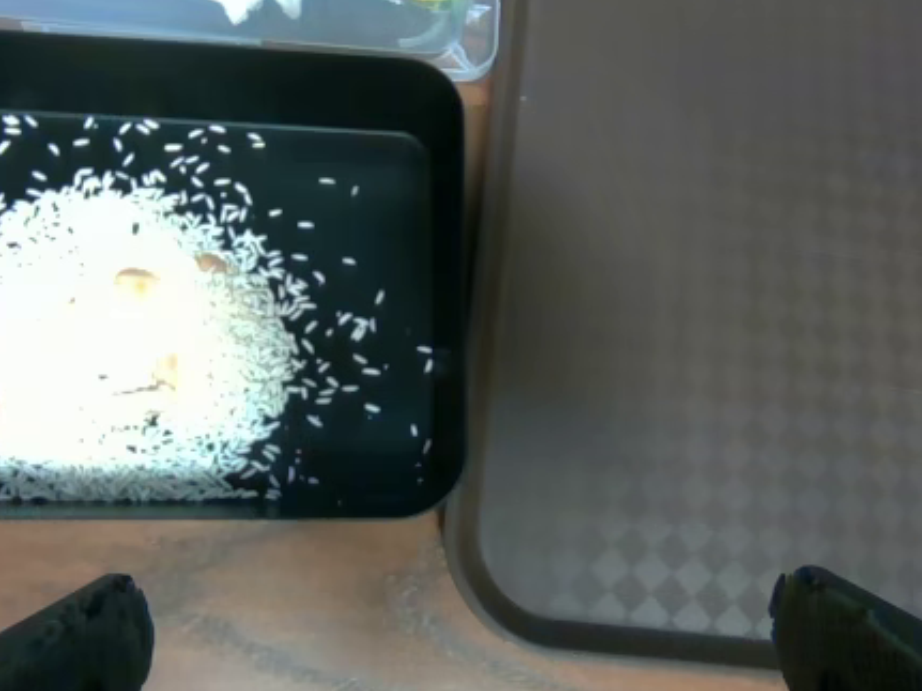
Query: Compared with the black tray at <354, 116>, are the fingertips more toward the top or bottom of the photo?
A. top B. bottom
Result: B.
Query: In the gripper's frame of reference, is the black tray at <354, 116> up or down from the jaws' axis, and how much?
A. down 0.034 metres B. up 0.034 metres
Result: B.
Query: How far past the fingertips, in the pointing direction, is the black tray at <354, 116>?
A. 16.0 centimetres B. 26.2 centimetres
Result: B.
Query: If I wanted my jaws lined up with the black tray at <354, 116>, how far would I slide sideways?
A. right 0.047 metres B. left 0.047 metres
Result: B.
